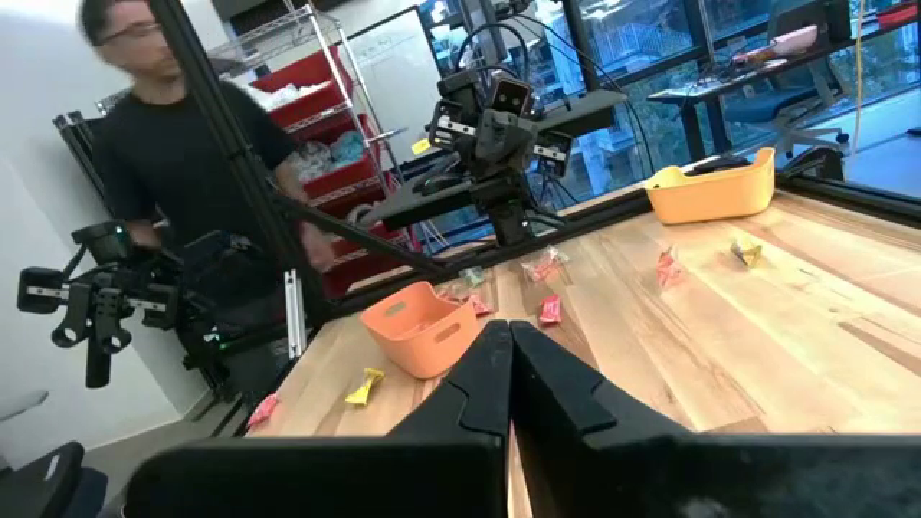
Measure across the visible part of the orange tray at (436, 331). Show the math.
Real size ≈ 10.3 cm
Edge pixels: (386, 355), (454, 303)
Size in pixels = √((454 − 386)² + (355 − 303)²) = 86 px
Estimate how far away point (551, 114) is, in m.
1.261
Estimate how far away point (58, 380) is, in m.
2.370
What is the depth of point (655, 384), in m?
0.369
